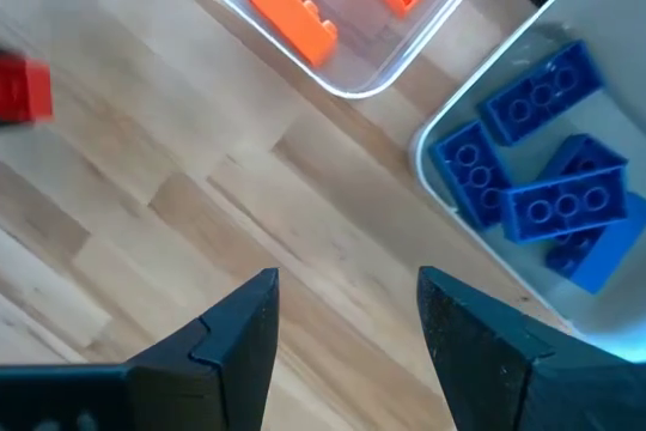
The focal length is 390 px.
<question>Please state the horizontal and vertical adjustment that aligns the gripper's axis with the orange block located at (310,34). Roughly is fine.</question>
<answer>The in-plane displacement from the gripper axis to the orange block located at (310,34) amounts to 1 cm to the left and 8 cm up.</answer>
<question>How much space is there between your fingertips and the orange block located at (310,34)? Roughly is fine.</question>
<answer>Estimated at 17 cm.</answer>
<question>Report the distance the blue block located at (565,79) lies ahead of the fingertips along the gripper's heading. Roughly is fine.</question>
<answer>Roughly 16 cm.</answer>
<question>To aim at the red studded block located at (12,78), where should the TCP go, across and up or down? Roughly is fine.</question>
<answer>19 cm to the left and 5 cm up, roughly.</answer>
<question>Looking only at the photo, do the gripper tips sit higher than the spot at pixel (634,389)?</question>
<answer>Yes.</answer>
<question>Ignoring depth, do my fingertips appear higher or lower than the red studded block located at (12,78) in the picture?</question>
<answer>In the picture, the fingertips appear lower than the red studded block located at (12,78).</answer>
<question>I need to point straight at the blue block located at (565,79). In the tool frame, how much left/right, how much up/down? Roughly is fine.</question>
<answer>To center the blue block located at (565,79) on the tool axis, the gripper moves 15 cm to the right and 5 cm up.</answer>
